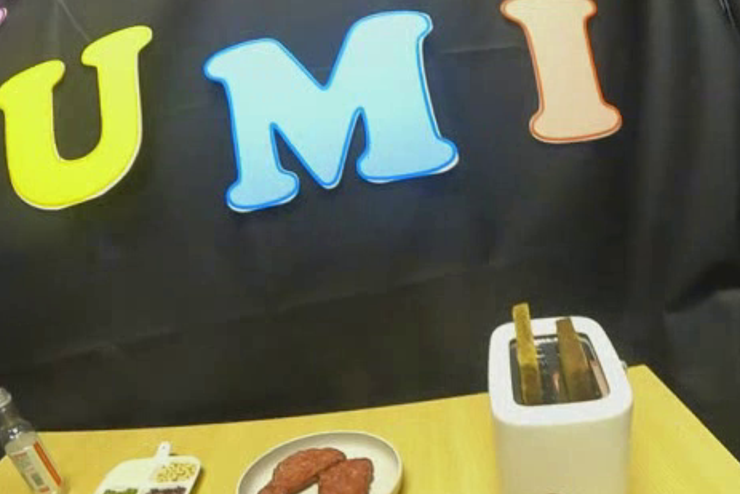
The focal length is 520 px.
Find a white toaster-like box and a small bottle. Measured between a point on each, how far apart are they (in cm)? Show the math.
White toaster-like box: pixel (561, 443), depth ≈ 41.4 cm
Small bottle: pixel (21, 443), depth ≈ 53.5 cm
Offset across the image ≈ 71.5 cm
Depth offset = 53.5 - 41.4 = 12.1 cm
Total distance = sqrt(offset across the image^2 + depth offset^2) = sqrt(71.5^2 + 12.1^2) = 72.5 cm
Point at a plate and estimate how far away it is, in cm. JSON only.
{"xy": [362, 443], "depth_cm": 64.4}
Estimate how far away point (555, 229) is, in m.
0.856
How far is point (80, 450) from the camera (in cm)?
73.7
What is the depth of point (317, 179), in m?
0.772
